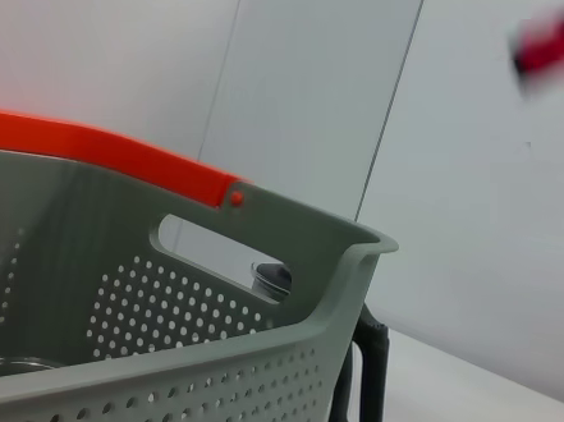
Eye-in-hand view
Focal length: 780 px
<question>What's the depth to the spot at (493, 241)? (in inches)</question>
<answer>~36.2 inches</answer>
<question>How far apart, point to point, are the spot at (221, 420) and the spot at (161, 155)? (in inches)</question>
<answer>~9.4 inches</answer>
<question>How far does the spot at (493, 241) sit from the handle seen at (367, 397)? (in inches)</question>
<answer>~16.5 inches</answer>
<question>What's the z-distance of the spot at (252, 169) from the camera? (in inches)</question>
<answer>~29.3 inches</answer>
<question>From the camera, how far is the handle seen at (367, 397)? (in inches)</question>
<answer>~21.9 inches</answer>
